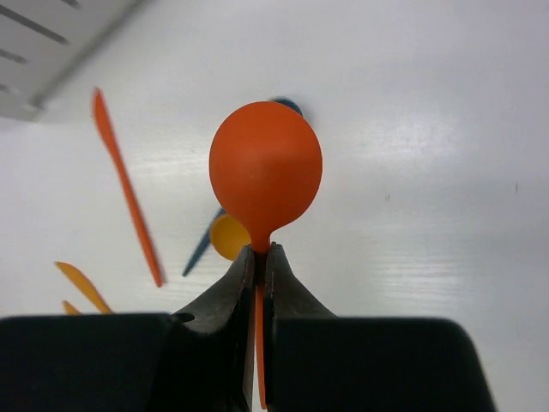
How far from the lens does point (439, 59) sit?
24.9 centimetres

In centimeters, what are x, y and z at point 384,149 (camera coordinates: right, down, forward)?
(8.4, -4.5, 26.2)

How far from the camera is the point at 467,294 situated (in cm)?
25.9

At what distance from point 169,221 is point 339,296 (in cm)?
16.1

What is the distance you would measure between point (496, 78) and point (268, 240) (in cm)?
22.5

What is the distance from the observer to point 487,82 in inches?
9.63

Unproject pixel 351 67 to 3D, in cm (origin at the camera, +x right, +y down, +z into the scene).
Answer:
(5.8, -10.9, 26.2)

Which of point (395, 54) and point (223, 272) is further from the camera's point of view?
point (223, 272)

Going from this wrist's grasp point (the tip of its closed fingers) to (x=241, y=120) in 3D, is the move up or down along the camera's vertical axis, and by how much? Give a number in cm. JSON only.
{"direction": "up", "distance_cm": 4.9}

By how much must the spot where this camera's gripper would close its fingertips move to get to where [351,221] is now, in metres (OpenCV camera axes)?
(0.065, -0.009, 0.122)

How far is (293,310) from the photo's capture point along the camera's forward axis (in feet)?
0.26

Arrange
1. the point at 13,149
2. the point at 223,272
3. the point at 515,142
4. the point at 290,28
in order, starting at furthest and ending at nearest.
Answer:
the point at 13,149, the point at 223,272, the point at 290,28, the point at 515,142

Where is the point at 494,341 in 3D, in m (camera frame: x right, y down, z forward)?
(0.168, 0.102, 0.258)

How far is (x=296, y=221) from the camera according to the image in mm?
280

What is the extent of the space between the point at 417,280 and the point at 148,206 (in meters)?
0.24

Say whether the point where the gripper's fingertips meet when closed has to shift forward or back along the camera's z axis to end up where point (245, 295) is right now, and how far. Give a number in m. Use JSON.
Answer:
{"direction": "back", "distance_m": 0.060}

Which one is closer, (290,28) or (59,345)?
(59,345)

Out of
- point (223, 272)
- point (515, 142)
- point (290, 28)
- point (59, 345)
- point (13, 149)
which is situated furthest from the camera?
point (13, 149)

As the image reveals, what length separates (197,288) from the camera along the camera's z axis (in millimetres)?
303

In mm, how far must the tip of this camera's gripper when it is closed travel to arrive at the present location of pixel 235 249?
141

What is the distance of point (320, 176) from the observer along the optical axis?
0.403 ft

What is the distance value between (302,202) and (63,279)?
1.015 ft

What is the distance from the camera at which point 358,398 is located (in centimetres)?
2.9

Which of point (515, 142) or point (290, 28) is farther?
point (290, 28)

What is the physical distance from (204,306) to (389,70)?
0.790 ft

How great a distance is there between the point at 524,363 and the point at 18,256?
0.46 m

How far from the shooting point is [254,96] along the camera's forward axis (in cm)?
27.8
